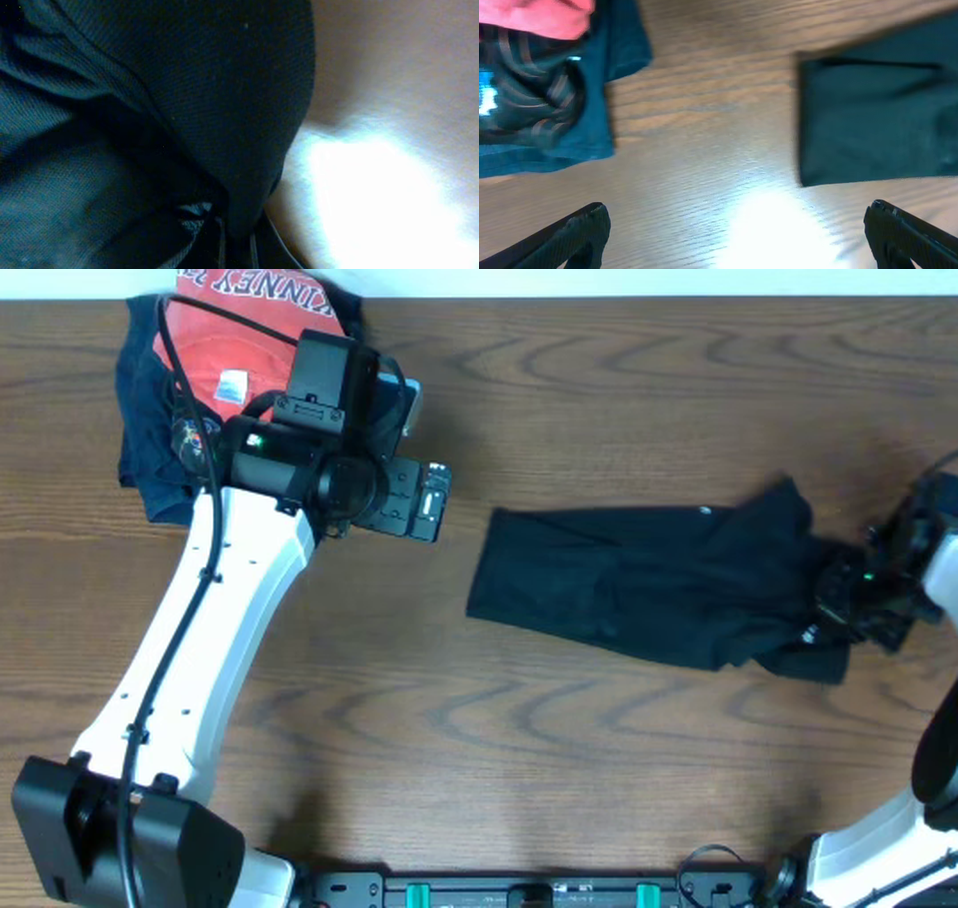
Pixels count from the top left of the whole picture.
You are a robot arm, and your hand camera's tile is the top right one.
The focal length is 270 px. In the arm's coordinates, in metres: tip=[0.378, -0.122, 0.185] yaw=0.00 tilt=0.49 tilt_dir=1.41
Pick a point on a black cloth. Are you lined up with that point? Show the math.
Black cloth: at (902, 113)
Going straight down, the gripper lands at: (722, 155)
Error right in the image: about 0.202 m
Error up in the image: about 0.049 m
Image right, in the arm's axes = (cos(yaw), sin(yaw)) = (cos(0.00), sin(0.00)) = (1.000, 0.000)
Image up, in the arm's axes = (-sin(yaw), cos(yaw)) = (0.000, 1.000)
Move = error right * image right + error up * image up = 0.202 * (1.000, 0.000) + 0.049 * (0.000, 1.000) = (0.202, 0.049) m
Goal = tip + move = (0.378, -0.122) + (0.202, 0.049) = (0.580, -0.073) m
Distance to move = sqrt(0.202^2 + 0.049^2) = 0.208 m
Lined up (within 0.02 m)? 0.208 >= 0.02, so no
